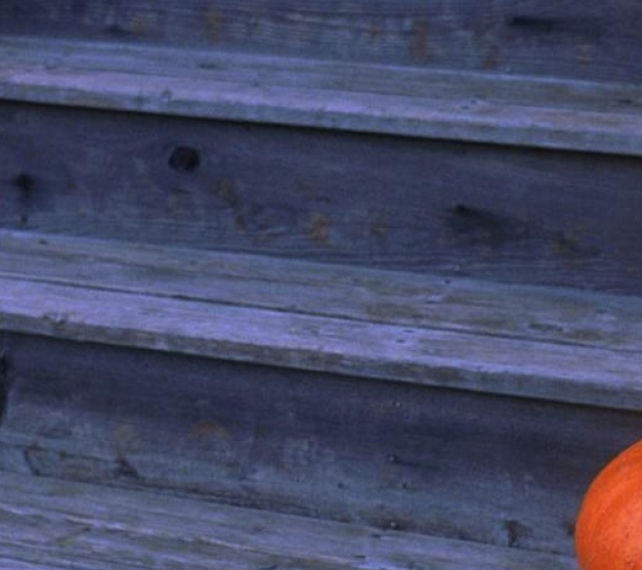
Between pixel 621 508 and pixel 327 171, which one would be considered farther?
pixel 327 171

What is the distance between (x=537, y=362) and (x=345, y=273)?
1.29ft

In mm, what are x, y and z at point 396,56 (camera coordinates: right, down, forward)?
(110, -330, 2376)

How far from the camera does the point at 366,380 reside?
1907mm

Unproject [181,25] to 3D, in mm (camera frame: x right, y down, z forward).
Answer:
(-209, -391, 2467)

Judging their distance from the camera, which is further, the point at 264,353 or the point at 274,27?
the point at 274,27

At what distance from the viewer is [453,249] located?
7.02 feet

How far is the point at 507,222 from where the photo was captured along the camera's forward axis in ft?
6.92

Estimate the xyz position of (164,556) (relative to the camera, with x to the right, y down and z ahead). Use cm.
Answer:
(-17, 30, 186)

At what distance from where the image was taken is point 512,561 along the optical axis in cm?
188

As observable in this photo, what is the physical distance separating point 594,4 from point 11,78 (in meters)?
0.81

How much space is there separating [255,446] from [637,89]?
2.44ft

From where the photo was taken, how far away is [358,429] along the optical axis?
1937 millimetres

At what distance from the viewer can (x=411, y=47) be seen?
7.75 ft

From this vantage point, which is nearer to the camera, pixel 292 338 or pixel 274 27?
pixel 292 338

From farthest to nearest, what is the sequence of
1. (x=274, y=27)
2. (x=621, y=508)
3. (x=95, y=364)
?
(x=274, y=27)
(x=95, y=364)
(x=621, y=508)

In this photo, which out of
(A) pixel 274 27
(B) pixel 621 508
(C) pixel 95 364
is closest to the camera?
(B) pixel 621 508

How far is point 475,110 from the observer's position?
210 centimetres

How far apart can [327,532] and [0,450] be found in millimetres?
443

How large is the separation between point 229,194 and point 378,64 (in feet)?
1.10

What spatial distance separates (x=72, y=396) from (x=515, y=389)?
0.56 m

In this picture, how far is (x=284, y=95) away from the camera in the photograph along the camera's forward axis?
2.16m

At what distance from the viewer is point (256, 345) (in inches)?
74.5
